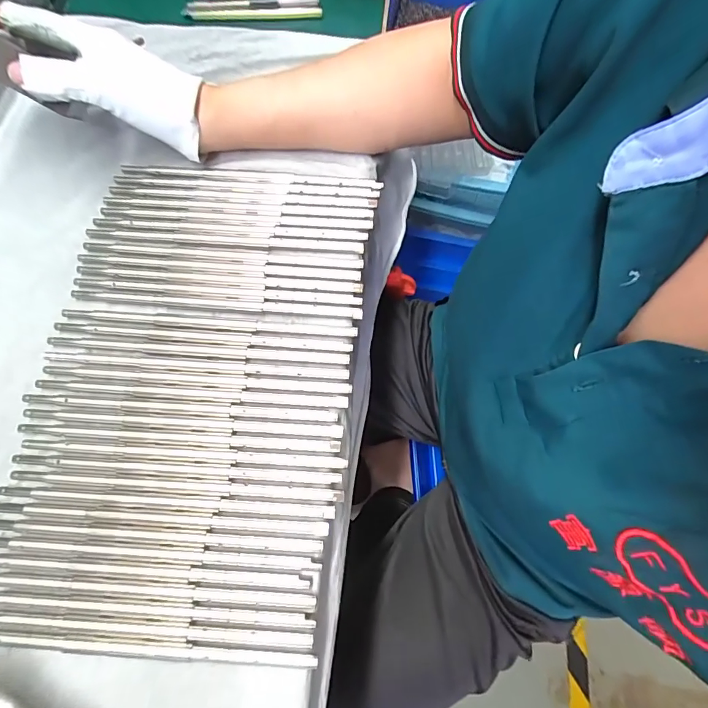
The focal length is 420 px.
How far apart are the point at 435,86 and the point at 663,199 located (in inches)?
8.18

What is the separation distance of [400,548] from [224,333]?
342 mm

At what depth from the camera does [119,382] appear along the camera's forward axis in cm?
28.9

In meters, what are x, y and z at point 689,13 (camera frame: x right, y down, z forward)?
(0.132, -0.134, 0.166)

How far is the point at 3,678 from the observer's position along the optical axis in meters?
0.24

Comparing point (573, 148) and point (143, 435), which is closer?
point (573, 148)

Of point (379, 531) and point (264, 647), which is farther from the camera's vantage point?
point (379, 531)

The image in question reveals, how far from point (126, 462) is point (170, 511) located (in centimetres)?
4.4

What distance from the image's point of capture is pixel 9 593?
251 millimetres

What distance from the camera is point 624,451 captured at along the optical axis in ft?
0.61

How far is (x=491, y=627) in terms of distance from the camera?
0.40 metres

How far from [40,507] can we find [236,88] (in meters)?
0.31

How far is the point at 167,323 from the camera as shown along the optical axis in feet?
1.00

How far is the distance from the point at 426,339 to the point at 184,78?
0.33 m

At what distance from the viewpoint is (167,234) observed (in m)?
0.32

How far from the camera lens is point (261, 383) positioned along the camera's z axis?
291 millimetres

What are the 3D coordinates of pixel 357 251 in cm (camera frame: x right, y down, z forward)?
(0.3, -7.9, 32.6)

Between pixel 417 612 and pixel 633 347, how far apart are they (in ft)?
1.32

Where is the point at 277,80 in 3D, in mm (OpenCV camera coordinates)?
(-56, -202, 312)

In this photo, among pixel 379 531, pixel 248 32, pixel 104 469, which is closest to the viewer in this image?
pixel 104 469

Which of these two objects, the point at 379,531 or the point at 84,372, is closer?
the point at 84,372

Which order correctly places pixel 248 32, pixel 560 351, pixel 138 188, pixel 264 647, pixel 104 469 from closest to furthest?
pixel 560 351
pixel 264 647
pixel 104 469
pixel 138 188
pixel 248 32

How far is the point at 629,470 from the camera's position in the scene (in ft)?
0.61
